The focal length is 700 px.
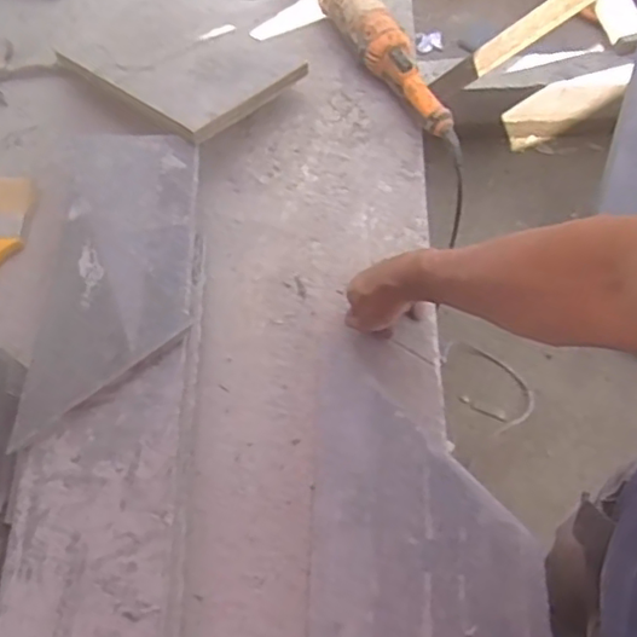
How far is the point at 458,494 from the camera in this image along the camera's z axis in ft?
2.275

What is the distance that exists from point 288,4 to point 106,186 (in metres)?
0.446

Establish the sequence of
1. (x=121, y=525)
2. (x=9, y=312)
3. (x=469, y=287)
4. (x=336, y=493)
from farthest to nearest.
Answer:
(x=9, y=312)
(x=336, y=493)
(x=121, y=525)
(x=469, y=287)

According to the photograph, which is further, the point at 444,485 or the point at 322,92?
the point at 322,92

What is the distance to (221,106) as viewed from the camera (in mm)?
828

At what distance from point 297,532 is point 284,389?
15.0 cm

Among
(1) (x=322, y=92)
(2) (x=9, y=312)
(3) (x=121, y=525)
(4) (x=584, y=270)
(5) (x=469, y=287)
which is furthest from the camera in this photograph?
(1) (x=322, y=92)

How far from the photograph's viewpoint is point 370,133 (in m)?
0.918

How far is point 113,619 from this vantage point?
599mm

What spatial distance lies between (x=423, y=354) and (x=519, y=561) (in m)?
0.226

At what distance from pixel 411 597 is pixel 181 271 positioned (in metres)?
0.398

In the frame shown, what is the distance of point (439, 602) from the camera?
655 mm

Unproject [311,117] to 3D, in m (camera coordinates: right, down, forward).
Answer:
(-0.012, -0.272, 0.934)

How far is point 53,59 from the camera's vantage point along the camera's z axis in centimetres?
94.8

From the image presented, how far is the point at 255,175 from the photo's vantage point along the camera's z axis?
0.894 meters

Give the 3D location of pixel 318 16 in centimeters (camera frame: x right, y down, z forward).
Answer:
(-0.2, -44.6, 101.4)

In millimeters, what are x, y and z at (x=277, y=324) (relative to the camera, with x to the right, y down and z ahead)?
(-49, 6, 799)

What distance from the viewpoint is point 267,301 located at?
32.01 inches

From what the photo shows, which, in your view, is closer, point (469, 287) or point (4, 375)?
point (469, 287)

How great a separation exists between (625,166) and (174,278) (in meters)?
1.136

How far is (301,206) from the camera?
0.873 metres

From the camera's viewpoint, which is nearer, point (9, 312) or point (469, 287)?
point (469, 287)

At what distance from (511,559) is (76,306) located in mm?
489
